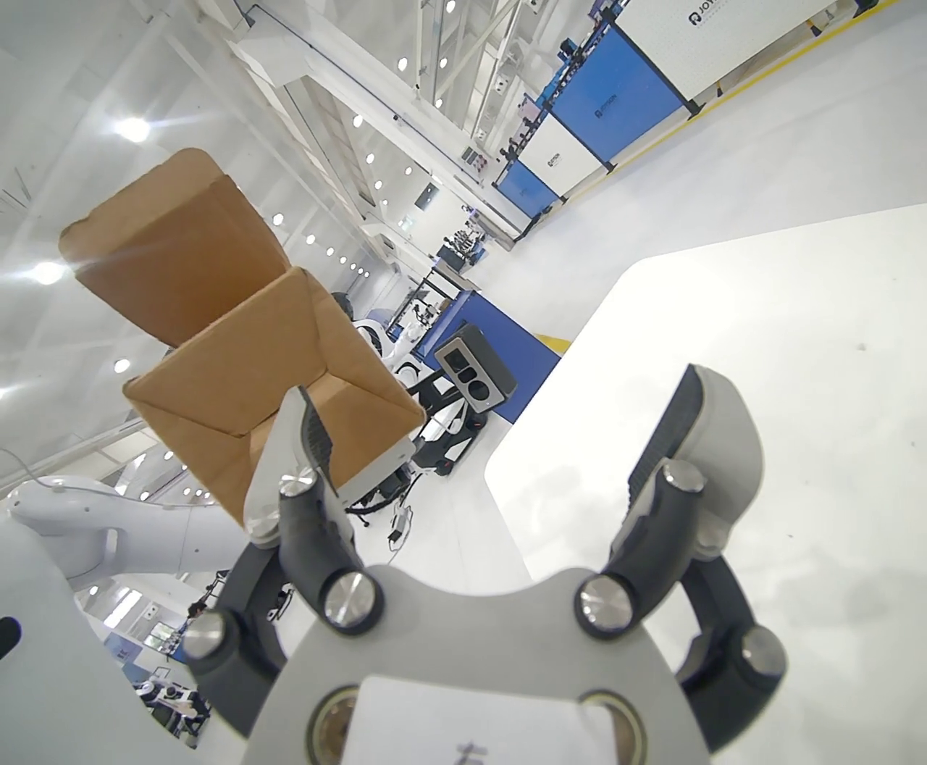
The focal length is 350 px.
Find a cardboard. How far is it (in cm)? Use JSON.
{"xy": [211, 399], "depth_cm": 13.5}
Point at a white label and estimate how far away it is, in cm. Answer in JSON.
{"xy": [400, 721], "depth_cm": 4.3}
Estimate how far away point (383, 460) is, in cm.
16.8
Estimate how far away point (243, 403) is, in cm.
14.3
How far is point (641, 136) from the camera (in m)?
3.59
